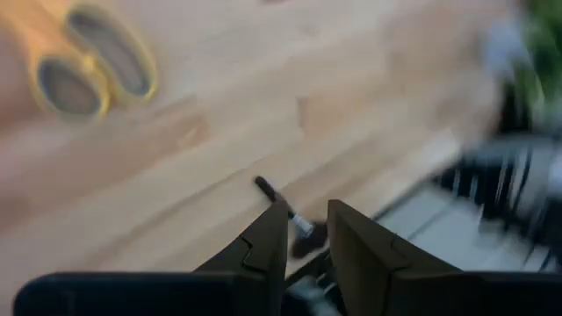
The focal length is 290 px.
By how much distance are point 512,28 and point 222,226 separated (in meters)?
0.448

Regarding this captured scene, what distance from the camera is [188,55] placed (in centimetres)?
22.2

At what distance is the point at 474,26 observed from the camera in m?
0.399

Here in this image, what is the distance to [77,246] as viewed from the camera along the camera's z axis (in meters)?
0.230

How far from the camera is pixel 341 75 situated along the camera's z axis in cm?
30.7

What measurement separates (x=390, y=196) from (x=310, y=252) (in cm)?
16.0

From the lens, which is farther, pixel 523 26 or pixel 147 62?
pixel 523 26

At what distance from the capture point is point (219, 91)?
0.245 meters

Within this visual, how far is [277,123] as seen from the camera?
288 millimetres

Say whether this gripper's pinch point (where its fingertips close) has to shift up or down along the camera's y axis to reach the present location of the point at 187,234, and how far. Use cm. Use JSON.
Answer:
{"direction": "down", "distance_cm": 5.4}

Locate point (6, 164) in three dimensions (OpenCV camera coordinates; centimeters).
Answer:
(-18.5, 0.3, 18.8)

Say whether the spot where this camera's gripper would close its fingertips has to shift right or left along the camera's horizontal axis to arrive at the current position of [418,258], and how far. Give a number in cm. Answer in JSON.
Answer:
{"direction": "right", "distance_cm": 2.0}

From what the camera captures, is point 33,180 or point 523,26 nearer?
point 33,180

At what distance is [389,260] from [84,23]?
22.4 centimetres

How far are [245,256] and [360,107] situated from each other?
30.7 centimetres

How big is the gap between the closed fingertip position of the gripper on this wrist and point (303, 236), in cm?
26.8

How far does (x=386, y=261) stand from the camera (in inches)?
2.44

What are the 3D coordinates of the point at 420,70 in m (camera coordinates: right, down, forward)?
(0.180, -0.119, 0.372)

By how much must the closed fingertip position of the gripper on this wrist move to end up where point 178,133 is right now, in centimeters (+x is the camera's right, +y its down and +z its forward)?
(-9.9, -4.2, 13.0)

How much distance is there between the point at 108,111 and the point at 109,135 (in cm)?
1.8

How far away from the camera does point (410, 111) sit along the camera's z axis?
0.393 m

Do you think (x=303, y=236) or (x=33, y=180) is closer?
(x=33, y=180)

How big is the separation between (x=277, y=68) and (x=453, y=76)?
0.301 meters

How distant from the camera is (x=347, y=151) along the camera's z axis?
14.02 inches

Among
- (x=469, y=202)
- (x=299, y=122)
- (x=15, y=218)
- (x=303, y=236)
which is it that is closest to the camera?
(x=15, y=218)

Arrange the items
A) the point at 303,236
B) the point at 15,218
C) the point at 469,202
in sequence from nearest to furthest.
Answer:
1. the point at 15,218
2. the point at 303,236
3. the point at 469,202

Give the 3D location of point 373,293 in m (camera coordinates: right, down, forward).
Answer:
(0.021, 0.031, 0.067)
